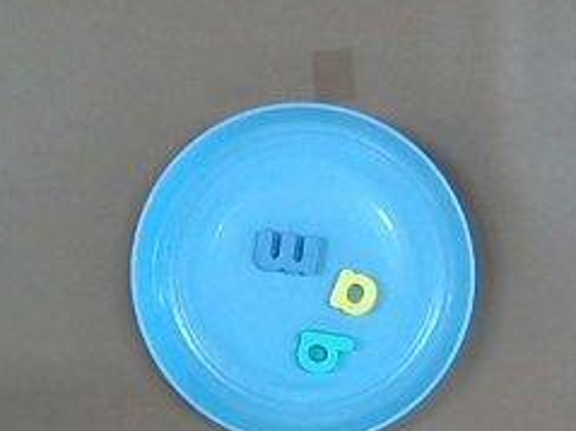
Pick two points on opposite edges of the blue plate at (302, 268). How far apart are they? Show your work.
Physical size ~ 19.6 cm
Opposite edges: (133, 274), (473, 274)
Size in pixels = 473 - 133 = 340 px
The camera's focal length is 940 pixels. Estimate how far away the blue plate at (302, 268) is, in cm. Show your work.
Distance from the camera = focal length * physical size / size in pixels = 940 * 19.6 / 340 = 54.2 cm
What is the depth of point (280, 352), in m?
0.559
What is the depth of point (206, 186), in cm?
54.2
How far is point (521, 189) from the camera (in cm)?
55.3
